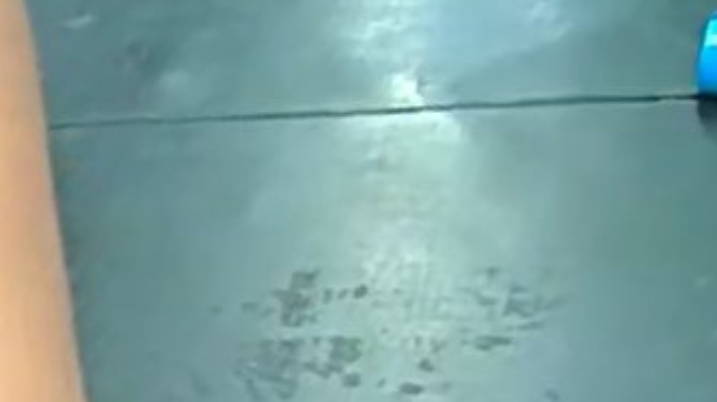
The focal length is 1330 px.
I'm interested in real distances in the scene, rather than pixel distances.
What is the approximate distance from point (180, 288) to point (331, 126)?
5.2 cm

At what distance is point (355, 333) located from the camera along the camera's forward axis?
213 millimetres

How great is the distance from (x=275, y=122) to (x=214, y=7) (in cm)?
4.6

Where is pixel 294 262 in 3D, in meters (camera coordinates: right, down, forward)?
(-0.011, 0.010, 0.224)

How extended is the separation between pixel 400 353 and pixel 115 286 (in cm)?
4.9

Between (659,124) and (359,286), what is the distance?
7.1cm

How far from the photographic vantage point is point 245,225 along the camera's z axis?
0.758 feet

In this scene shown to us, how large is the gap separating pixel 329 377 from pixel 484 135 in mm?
67

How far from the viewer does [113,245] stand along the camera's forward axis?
22.9 cm

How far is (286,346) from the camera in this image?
212mm

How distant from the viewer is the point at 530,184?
24.2 cm

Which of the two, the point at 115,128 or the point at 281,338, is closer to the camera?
the point at 281,338

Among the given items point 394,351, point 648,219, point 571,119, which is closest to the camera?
point 394,351

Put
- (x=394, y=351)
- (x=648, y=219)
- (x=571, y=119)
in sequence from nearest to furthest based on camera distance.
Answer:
(x=394, y=351), (x=648, y=219), (x=571, y=119)

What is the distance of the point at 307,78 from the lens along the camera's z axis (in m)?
0.267

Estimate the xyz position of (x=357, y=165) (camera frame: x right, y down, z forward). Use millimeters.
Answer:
(0, -6, 242)

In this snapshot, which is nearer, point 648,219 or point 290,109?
point 648,219

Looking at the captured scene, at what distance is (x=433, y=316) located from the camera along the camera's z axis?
0.703 ft

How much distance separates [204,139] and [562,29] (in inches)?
3.13

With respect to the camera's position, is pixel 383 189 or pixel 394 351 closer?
pixel 394 351

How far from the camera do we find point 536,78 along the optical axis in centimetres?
26.4

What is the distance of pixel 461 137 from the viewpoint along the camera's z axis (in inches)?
9.90

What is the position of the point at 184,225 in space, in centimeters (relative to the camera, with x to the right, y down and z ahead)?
(-3.0, 0.4, 23.2)
